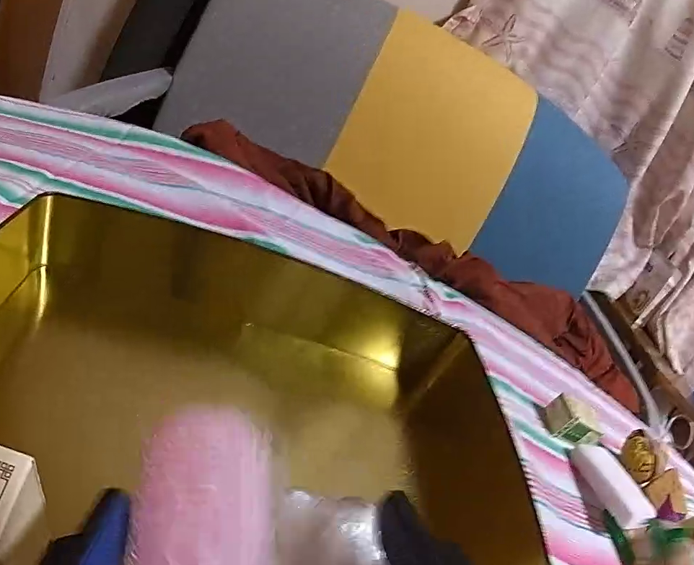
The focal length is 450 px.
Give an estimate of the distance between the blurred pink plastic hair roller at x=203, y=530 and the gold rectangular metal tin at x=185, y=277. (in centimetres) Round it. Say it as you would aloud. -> Seventeen centimetres
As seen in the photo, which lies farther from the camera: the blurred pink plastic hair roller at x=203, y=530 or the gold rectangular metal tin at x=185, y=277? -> The gold rectangular metal tin
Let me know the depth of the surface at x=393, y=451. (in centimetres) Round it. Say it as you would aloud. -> Twenty-four centimetres
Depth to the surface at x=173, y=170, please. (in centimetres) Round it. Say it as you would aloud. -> Thirty-nine centimetres
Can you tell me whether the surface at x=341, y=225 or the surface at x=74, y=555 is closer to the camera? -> The surface at x=74, y=555
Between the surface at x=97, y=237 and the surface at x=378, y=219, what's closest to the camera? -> The surface at x=97, y=237
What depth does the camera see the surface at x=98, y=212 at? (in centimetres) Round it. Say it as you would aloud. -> Twenty-two centimetres
